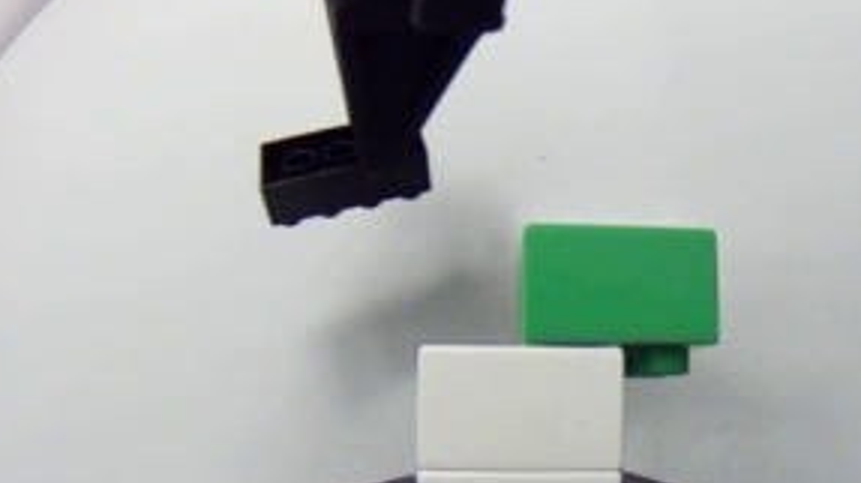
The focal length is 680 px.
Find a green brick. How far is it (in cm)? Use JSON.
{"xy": [619, 295], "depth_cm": 10.9}
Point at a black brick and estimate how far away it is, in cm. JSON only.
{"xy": [346, 175], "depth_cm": 23.5}
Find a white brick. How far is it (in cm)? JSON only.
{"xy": [520, 454], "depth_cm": 10.5}
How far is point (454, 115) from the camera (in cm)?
34.6
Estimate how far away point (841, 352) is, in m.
0.244
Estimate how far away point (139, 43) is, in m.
0.476
